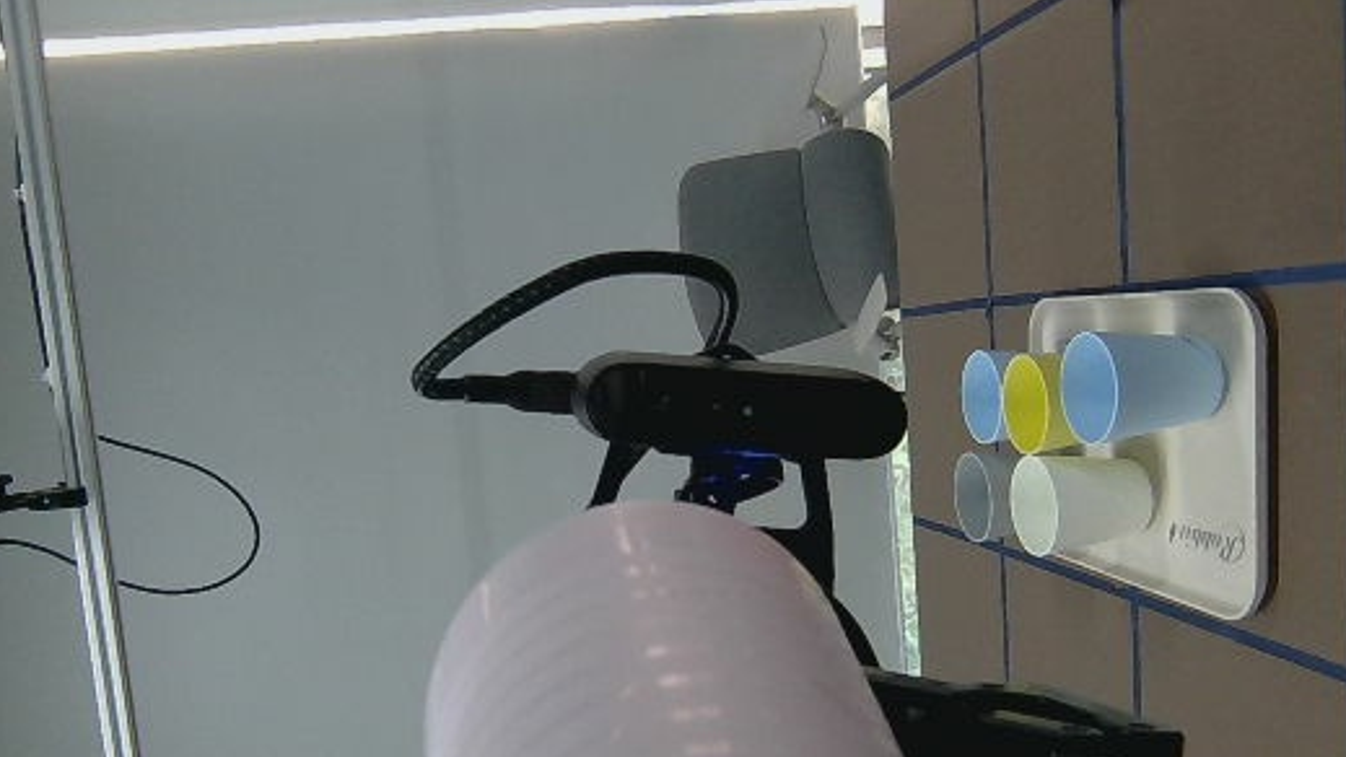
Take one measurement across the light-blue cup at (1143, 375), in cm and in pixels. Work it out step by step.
Physical span ≈ 6.3 cm
Edge pixels: (1143, 335), (1143, 431)
Apparent span = 431 - 335 = 96 px
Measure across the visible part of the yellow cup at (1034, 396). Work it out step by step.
Physical span ≈ 7.0 cm
Edge pixels: (1028, 356), (1043, 449)
Apparent span = √((1043 - 1028)² + (449 - 356)²) = 94 px
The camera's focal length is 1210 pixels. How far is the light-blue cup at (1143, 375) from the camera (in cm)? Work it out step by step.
Depth = focal length · physical span / apparent span = 1210 · 6.3 / 96 = 79.4 cm
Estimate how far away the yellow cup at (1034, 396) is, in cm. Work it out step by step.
Depth = focal length · physical span / apparent span = 1210 · 7.0 / 94 = 90.1 cm
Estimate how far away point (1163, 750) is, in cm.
24.3
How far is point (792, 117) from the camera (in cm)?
209.1
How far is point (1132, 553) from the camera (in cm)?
94.0
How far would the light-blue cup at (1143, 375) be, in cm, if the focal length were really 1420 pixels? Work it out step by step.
Depth = focal length · physical span / apparent span = 1420 · 6.3 / 96 = 93.2 cm
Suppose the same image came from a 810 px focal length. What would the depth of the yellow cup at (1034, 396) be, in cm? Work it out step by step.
Depth = focal length · physical span / apparent span = 810 · 7.0 / 94 = 60.3 cm
